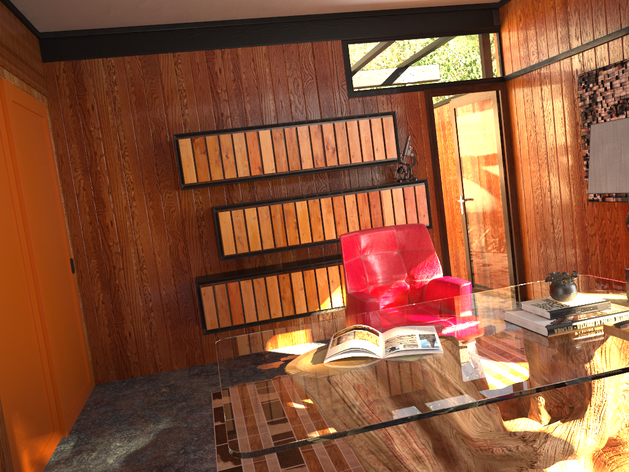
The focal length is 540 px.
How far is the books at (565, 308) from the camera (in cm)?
209.6
